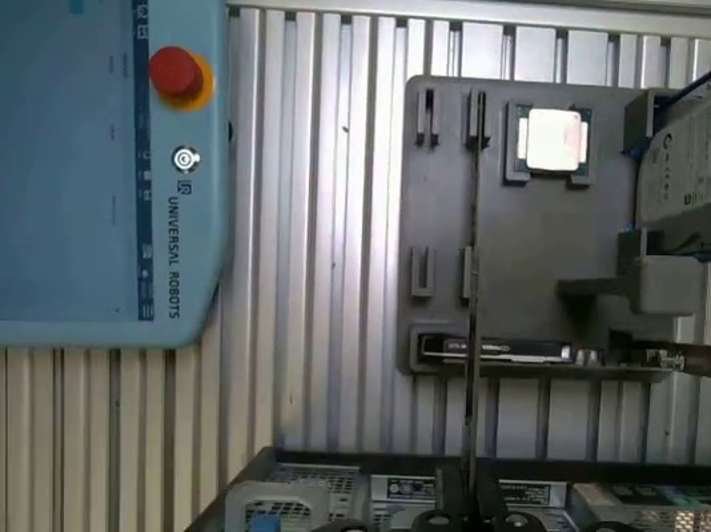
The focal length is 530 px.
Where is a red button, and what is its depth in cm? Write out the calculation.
Pixel: (176, 73)
Endpoints: (149, 73), (201, 73)
Span in the image = 201 − 149 = 52 px
Real span ≈ 3.0 cm
Depth = focal length × real span ÷ span in the image = 530 × 3.0 ÷ 52 = 30.6 cm
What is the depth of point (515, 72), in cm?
38.5
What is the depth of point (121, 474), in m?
0.382
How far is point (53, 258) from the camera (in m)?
0.342
